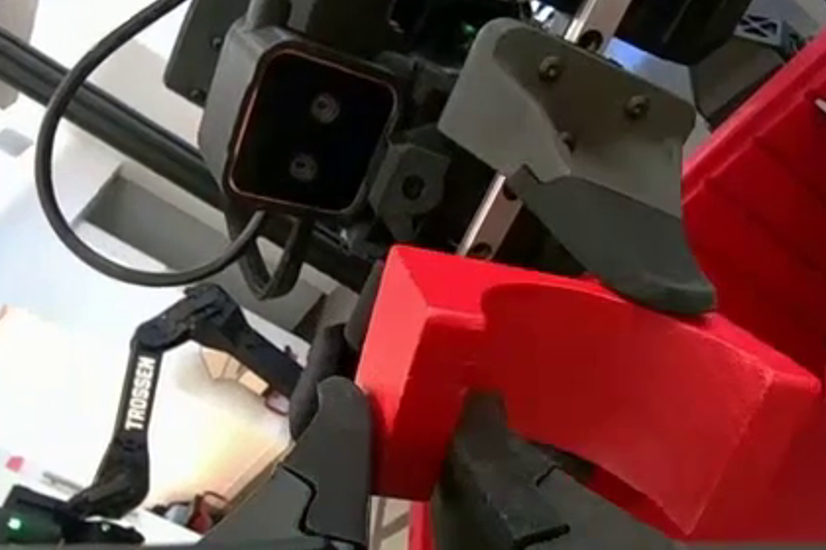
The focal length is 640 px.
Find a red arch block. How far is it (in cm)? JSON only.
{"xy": [653, 391], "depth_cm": 11.8}
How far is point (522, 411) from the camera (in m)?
0.116
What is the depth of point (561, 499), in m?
0.065
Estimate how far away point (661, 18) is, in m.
0.172
